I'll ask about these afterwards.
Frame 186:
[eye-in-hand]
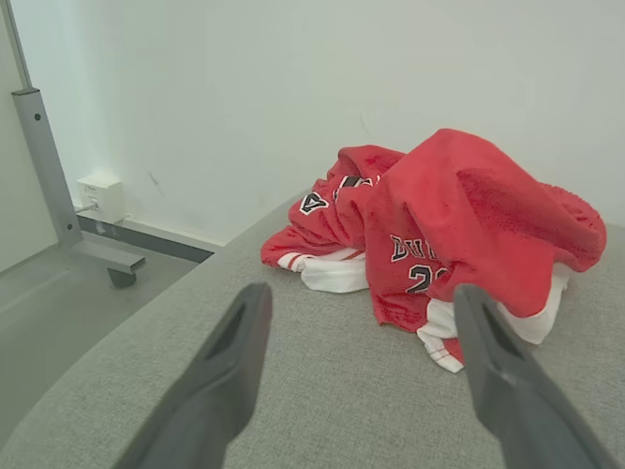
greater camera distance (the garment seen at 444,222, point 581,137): point 581,137
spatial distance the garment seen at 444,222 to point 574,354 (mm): 135
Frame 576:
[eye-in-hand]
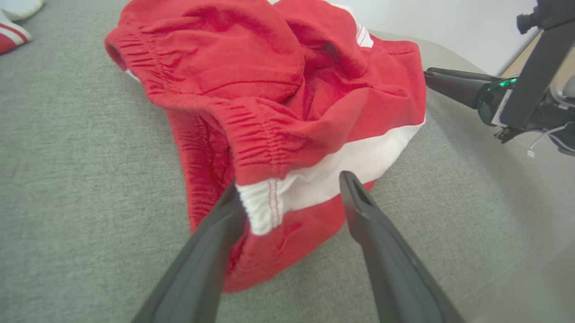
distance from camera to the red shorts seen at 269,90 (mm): 145
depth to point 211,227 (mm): 74
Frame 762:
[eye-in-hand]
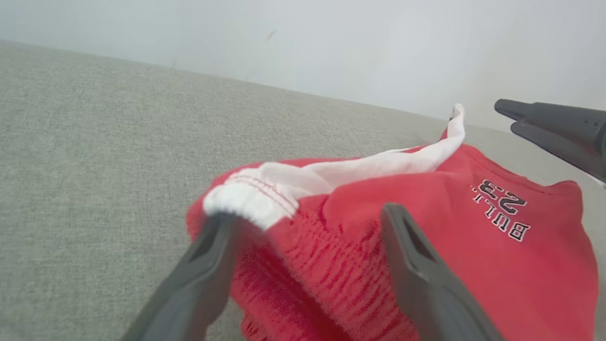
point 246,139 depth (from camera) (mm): 252
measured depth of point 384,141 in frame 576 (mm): 178
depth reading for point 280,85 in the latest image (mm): 565
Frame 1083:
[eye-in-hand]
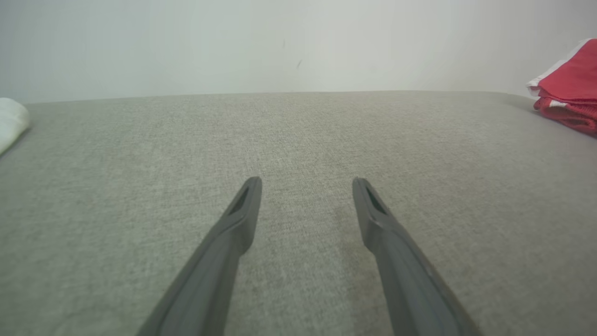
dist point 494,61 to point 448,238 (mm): 784
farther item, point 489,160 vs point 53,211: point 489,160
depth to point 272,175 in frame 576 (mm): 81
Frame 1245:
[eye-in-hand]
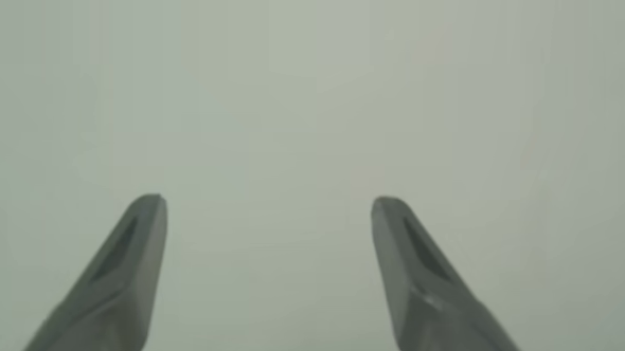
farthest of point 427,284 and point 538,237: point 538,237
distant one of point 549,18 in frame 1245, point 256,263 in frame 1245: point 256,263 in frame 1245
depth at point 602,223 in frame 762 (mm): 421
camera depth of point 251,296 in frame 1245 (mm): 626
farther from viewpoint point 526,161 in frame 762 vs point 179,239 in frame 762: point 526,161 in frame 762
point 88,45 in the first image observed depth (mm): 948
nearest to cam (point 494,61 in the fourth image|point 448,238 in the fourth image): point 448,238 in the fourth image
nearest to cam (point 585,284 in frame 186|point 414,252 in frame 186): point 414,252 in frame 186
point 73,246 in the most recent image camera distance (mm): 669
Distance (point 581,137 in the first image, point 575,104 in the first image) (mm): 46
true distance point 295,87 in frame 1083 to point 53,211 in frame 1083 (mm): 448
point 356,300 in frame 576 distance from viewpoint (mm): 121
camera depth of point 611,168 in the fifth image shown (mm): 520
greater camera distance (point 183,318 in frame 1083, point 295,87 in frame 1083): point 295,87 in frame 1083
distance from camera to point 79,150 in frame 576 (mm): 119
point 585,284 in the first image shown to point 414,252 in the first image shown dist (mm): 168
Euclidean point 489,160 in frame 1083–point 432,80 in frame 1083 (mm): 512
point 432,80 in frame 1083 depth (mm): 583
